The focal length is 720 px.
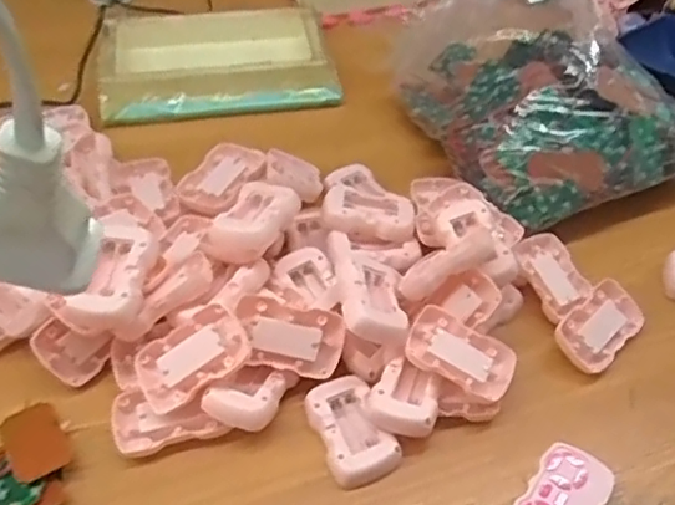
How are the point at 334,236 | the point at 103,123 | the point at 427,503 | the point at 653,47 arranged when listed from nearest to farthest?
the point at 427,503, the point at 334,236, the point at 103,123, the point at 653,47

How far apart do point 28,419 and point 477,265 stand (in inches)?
15.31

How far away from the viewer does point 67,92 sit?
0.92 m

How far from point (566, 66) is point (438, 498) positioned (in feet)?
1.57

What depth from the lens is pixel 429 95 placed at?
849mm

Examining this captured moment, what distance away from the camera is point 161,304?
23.92 inches

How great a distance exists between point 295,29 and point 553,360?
57.7 centimetres

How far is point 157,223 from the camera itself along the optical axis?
715 millimetres

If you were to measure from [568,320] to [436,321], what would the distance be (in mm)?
128

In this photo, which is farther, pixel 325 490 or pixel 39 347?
pixel 39 347

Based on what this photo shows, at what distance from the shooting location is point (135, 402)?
608mm

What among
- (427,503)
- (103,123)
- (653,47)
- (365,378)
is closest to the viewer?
(427,503)

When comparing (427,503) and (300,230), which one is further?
(300,230)

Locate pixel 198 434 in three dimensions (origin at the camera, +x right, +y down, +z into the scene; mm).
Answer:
(-108, 145, 585)

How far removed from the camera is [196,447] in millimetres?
586

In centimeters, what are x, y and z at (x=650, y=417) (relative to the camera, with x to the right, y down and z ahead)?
(27.8, 14.7, 59.9)

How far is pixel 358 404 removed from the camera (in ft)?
1.98

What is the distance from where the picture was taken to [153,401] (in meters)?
0.60

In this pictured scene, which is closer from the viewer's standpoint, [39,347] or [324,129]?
[39,347]

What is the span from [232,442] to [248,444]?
13mm

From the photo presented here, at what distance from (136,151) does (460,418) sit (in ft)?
1.83

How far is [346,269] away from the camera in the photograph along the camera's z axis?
2.014 feet

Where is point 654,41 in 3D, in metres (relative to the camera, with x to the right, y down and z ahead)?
(0.465, -0.311, 1.005)
